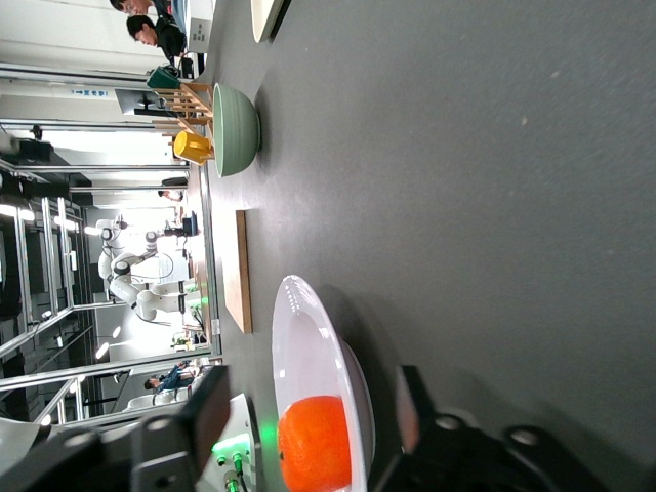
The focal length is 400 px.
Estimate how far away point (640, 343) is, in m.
0.115
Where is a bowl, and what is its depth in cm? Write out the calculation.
Location: (238, 133)
Edges: (237, 90), (237, 172)
Size in pixels = 172 - 90 = 82 px
Real size ~ 11.2 cm
Depth = focal length * real size / size in pixels = 400 * 11.2 / 82 = 54.6 cm
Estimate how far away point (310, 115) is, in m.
0.367
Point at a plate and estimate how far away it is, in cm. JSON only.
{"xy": [315, 364], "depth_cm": 36.6}
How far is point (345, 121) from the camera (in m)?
0.294
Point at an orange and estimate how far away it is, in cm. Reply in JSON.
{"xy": [313, 435], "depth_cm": 27.5}
